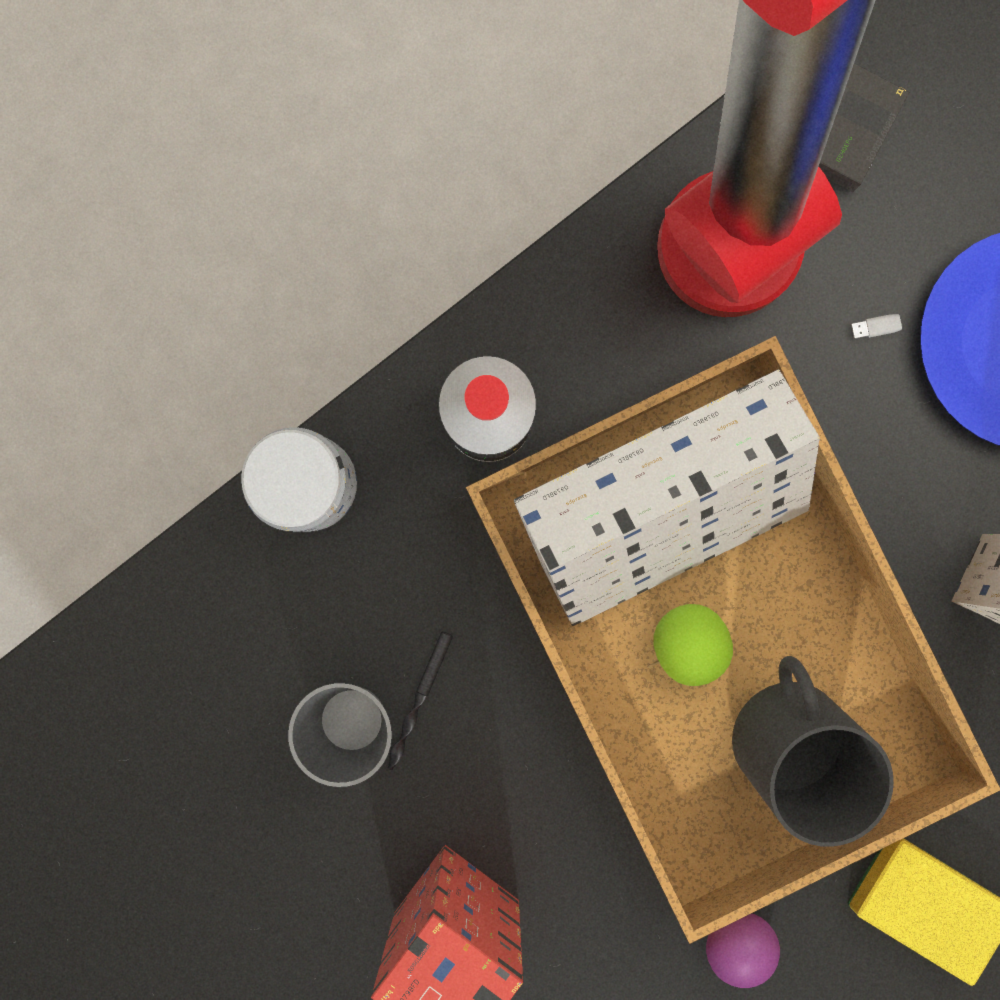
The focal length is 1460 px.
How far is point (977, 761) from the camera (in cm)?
109.4
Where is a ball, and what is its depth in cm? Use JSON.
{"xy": [744, 952], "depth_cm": 111.0}
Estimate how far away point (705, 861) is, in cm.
116.4
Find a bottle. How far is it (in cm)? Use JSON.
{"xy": [487, 408], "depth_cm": 98.3}
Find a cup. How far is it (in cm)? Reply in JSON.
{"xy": [340, 734], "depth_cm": 116.5}
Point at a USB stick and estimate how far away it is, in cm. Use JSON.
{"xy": [877, 326], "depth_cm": 116.9}
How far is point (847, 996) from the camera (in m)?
1.165
